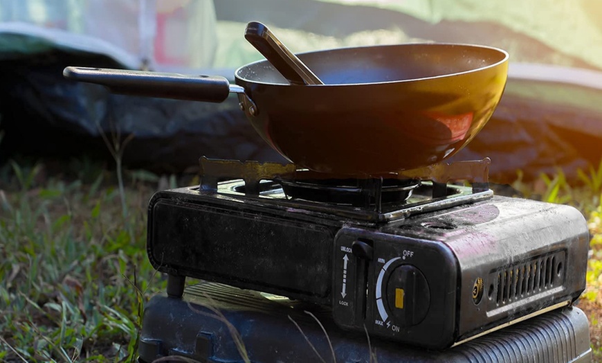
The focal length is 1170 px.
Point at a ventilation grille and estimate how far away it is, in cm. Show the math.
Position in the image: (526, 278)
Edges: (488, 294), (564, 263)
Size in the image = √((564 - 488)² + (294 - 263)²) = 82 px
Physical size ≈ 7.8 cm
Depth = focal length × physical size / size in the image = 1170 × 7.8 / 82 = 111.3 cm
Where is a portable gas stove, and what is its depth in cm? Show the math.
Position in the image: (376, 248)
Edges: (151, 224), (583, 269)
Size in the image = √((583 - 151)² + (269 - 224)²) = 434 px
Physical size ≈ 42.1 cm
Depth = focal length × physical size / size in the image = 1170 × 42.1 / 434 = 113.5 cm
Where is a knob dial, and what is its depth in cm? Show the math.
Position in the image: (407, 296)
Edges: (405, 264), (408, 326)
Size in the image = √((408 - 405)² + (326 - 264)²) = 62 px
Physical size ≈ 5.6 cm
Depth = focal length × physical size / size in the image = 1170 × 5.6 / 62 = 105.7 cm
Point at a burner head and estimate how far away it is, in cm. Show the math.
Position in the image: (347, 188)
Edges: (277, 181), (418, 186)
Size in the image = √((418 - 277)² + (186 - 181)²) = 141 px
Physical size ≈ 14.1 cm
Depth = focal length × physical size / size in the image = 1170 × 14.1 / 141 = 117.0 cm
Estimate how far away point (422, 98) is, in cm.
107.2
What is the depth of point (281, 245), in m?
1.143
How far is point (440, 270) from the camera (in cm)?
103.7
